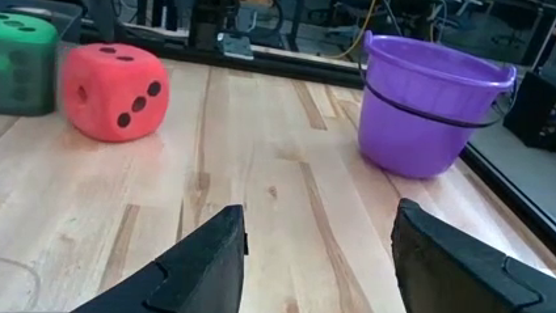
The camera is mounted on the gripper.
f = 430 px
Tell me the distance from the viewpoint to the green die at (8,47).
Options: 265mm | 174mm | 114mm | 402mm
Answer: 402mm
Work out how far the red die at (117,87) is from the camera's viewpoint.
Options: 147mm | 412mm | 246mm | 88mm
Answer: 412mm
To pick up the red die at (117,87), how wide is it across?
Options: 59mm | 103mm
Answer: 103mm
